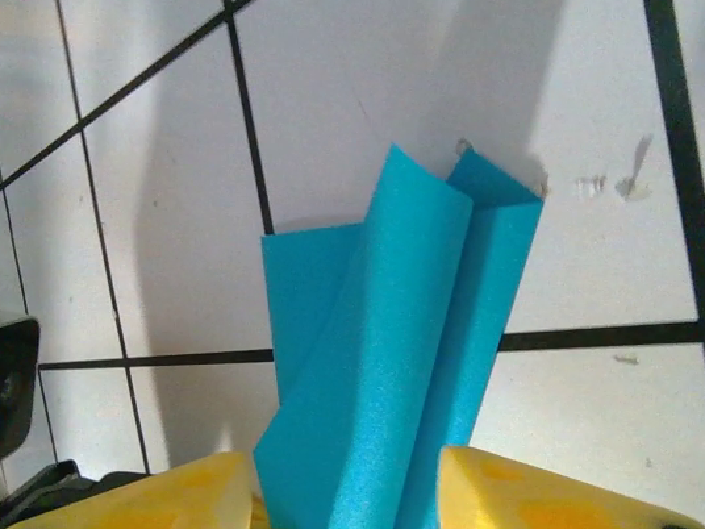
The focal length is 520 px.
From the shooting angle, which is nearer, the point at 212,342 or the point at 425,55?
the point at 425,55

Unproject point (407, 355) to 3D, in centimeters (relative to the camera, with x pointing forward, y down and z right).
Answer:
(10.9, 1.9, 1.1)

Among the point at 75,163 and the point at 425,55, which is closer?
the point at 425,55

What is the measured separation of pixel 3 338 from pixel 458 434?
0.415ft

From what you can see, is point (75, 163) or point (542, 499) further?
point (75, 163)

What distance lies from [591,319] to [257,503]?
115mm

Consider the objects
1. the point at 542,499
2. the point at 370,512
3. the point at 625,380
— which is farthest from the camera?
the point at 370,512

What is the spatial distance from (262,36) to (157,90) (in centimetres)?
5.3

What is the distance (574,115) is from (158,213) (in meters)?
0.139

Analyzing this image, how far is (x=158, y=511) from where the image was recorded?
2.67 inches

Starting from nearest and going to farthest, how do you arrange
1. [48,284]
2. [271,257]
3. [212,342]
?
[271,257] < [212,342] < [48,284]

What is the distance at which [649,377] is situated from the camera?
0.094 m

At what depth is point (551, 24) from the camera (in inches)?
3.86

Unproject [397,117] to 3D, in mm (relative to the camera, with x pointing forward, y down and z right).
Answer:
(120, -33, 10)

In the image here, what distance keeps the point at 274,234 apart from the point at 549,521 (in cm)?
10.1

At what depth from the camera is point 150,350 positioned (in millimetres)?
197

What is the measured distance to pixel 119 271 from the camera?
205mm

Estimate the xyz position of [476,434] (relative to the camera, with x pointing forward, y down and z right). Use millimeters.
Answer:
(115, 38, 28)

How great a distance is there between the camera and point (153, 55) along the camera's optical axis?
6.89 inches

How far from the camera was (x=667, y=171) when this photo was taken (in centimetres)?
8.9

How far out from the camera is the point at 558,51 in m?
0.098

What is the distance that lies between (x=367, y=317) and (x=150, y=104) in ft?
0.393

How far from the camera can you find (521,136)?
0.103 metres
